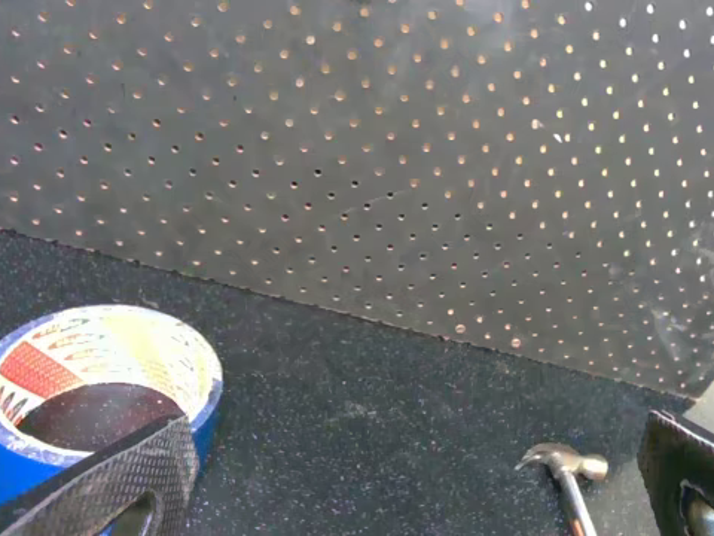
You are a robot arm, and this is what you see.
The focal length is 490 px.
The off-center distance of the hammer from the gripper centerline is 3 inches right.
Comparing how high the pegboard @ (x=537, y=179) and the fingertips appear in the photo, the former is higher.
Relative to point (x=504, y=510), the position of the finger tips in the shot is higher.
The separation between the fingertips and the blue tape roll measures 6 inches.
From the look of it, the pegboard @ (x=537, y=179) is 13 inches from the camera.
